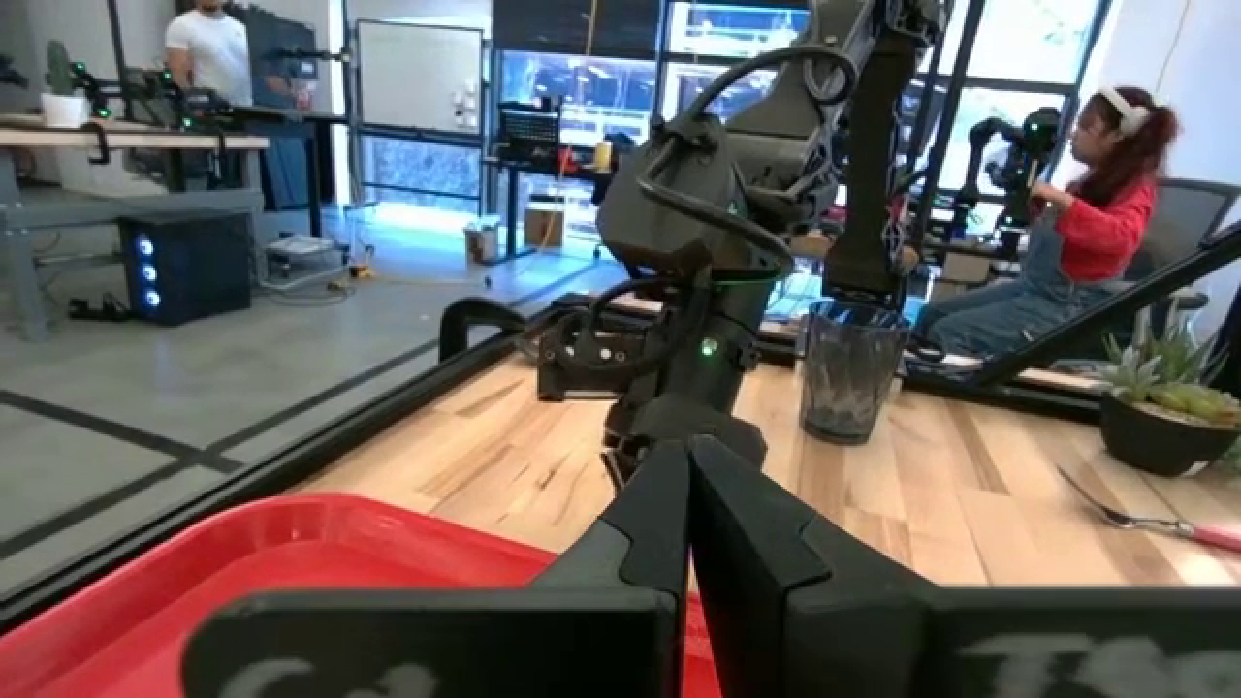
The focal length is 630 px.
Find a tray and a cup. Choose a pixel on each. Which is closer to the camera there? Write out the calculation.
Tray: pixel (97, 650), depth ≈ 27.4 cm
Cup: pixel (856, 332), depth ≈ 53.5 cm
Depths: 27.4 < 53.5
Closer to the camera: tray
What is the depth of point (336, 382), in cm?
273.2
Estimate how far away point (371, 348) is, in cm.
314.9
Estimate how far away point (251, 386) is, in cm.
260.4
